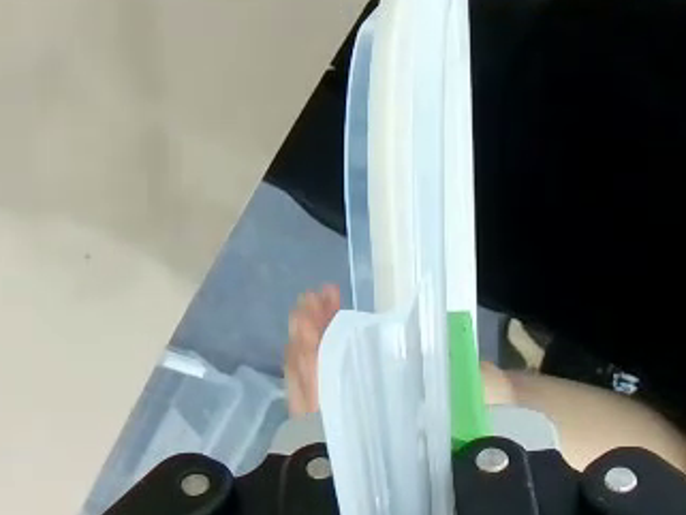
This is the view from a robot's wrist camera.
<question>Check if the surface at (103, 251) is closer to camera than the surface at (612, 481).</question>
<answer>No.</answer>
<question>Which one is less deep in the scene, the surface at (238, 445) or the surface at (142, 67)? Reply in plain English.</question>
<answer>Should be the surface at (142, 67).</answer>
<question>Estimate the camera's range to the surface at (191, 501). [centimetres] Reply in plain English.</question>
<answer>10.1 centimeters.</answer>
<question>What's the distance to the surface at (274, 276) from the camera position? [centimetres] Reply in plain English.</question>
<answer>Estimated at 182.5 centimeters.</answer>
